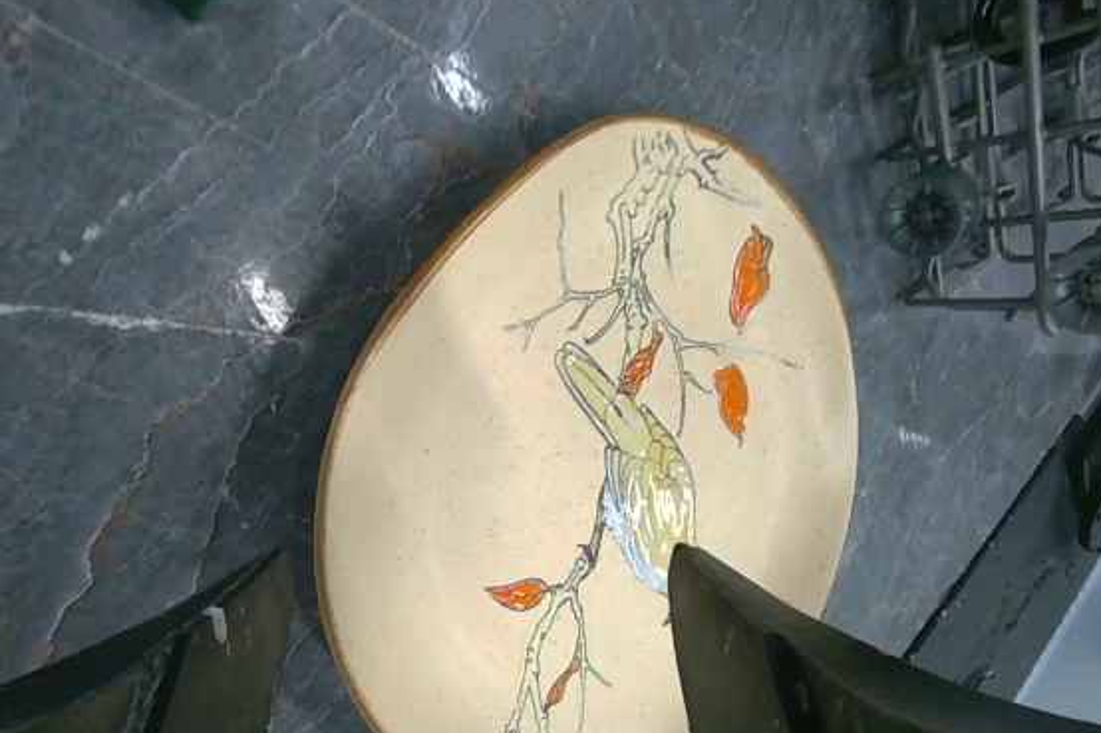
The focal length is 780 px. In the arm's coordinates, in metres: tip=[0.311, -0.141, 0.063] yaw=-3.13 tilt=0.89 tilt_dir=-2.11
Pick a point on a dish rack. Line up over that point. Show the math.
Dish rack: pixel (968, 207)
Where the gripper would land: (387, 523)
Gap right in the image ≈ 0.215 m
Gap up in the image ≈ 0.090 m
Image right, in the arm's axes = (cos(yaw), sin(yaw)) = (cos(-3.13), sin(-3.13)) = (-1.000, -0.012)
Image up, in the arm's axes = (-sin(yaw), cos(yaw)) = (0.012, -1.000)
Move = gap right × image right + gap up × image up = 0.215 × (-1.000, -0.012) + 0.090 × (0.012, -1.000) = (-0.214, -0.093) m
Goal = tip + move = (0.311, -0.141) + (-0.214, -0.093) = (0.097, -0.234) m
Length of the move = √((-0.214)² + (-0.093)²) = 0.233 m
Lined up to begin with (within 0.02 m)? 0.233 ≥ 0.02, so no
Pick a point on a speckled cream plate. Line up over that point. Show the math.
Speckled cream plate: pixel (607, 380)
Where the gripper would land: (387, 523)
Gap right in the image ≈ 0.075 m
Gap up in the image ≈ 0.031 m
Image right, in the arm's axes = (cos(yaw), sin(yaw)) = (cos(-3.13), sin(-3.13)) = (-1.000, -0.012)
Image up, in the arm's axes = (-sin(yaw), cos(yaw)) = (0.012, -1.000)
Move = gap right × image right + gap up × image up = 0.075 × (-1.000, -0.012) + 0.031 × (0.012, -1.000) = (-0.075, -0.032) m
Goal = tip + move = (0.311, -0.141) + (-0.075, -0.032) = (0.236, -0.173) m
Length of the move = √((-0.075)² + (-0.032)²) = 0.082 m
Lined up to begin with (within 0.02 m)? 0.082 ≥ 0.02, so no
